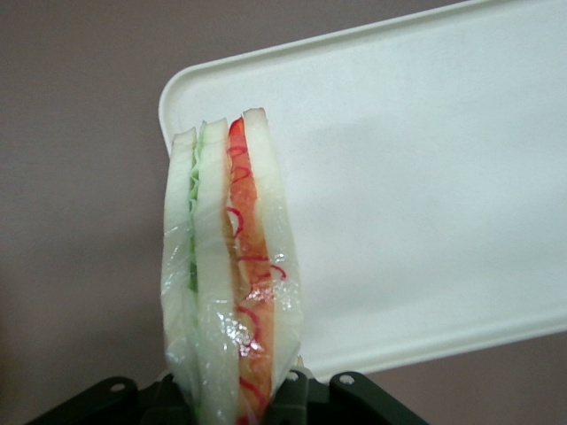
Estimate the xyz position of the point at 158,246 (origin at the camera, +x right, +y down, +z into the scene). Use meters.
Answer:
(-0.105, 0.024, 0.282)

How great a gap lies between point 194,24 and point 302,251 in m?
0.193

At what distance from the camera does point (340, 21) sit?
10.07 inches

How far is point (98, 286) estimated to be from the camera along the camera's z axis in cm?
28.7

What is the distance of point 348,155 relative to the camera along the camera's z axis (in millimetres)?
270

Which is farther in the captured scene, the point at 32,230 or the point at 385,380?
the point at 385,380

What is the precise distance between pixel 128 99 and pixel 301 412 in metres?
0.257

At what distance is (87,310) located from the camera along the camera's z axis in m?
0.291

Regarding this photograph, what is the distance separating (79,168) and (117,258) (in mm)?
78

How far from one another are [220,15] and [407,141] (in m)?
0.171

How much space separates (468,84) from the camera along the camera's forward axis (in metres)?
0.263

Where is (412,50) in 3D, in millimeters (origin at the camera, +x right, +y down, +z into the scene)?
(96, -126, 258)

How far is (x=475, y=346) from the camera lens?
11.72 inches

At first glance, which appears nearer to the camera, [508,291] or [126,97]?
[126,97]

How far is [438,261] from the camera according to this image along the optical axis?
0.285m

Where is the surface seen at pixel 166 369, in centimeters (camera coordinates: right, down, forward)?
(-10.3, 13.2, 29.4)

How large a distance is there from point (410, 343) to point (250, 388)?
0.244 m

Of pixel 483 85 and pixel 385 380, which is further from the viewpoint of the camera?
pixel 385 380

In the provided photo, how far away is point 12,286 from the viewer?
28.7 centimetres

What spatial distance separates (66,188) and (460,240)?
1.057 feet

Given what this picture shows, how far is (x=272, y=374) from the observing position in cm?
9.5
